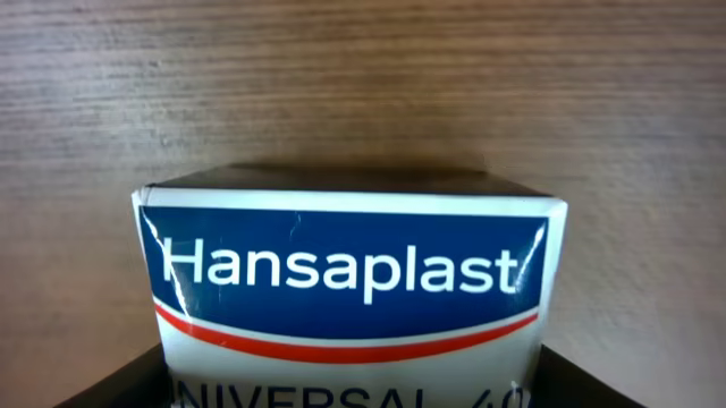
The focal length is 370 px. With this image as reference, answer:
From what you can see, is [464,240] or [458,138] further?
[458,138]

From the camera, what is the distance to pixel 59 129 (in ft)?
0.345

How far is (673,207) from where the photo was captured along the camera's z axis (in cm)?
10.2

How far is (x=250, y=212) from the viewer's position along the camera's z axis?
0.063 metres

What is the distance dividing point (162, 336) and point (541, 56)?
107 millimetres

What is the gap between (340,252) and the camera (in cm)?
6.3

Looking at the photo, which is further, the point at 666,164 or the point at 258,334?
the point at 666,164

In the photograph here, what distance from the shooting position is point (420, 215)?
63 millimetres

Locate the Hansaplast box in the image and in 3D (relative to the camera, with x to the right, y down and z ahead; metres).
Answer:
[353, 272], at (-0.001, 0.012, 0.064)

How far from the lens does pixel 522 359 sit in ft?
0.220

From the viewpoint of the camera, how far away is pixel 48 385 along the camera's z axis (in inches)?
5.05

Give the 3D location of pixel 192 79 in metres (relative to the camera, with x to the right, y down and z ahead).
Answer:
(-0.046, -0.034, 0.100)

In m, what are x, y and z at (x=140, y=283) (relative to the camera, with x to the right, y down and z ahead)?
(-0.070, 0.026, 0.116)

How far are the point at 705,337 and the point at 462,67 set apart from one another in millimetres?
110

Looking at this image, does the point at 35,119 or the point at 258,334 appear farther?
the point at 35,119

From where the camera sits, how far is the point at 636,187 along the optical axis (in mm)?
101

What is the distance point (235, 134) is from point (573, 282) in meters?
0.108
